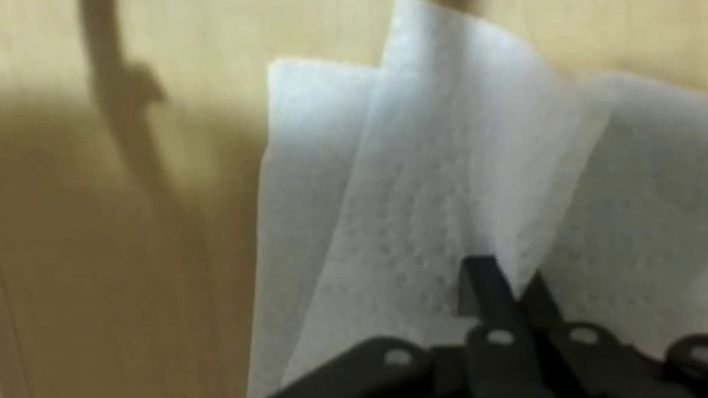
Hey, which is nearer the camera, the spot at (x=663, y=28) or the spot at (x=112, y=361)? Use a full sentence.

Of the spot at (x=663, y=28) and the spot at (x=112, y=361), the lower depth value goes to the spot at (x=663, y=28).

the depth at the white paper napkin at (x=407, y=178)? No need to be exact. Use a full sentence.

The camera sees the white paper napkin at (x=407, y=178) at a depth of 174 millimetres.

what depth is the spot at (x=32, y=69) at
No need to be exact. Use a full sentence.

The estimated depth of the spot at (x=32, y=69) from the camera is 196 millimetres.

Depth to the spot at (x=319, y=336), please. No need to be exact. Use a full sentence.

Relative to the camera, the spot at (x=319, y=336) sits at a depth of 186 millimetres.

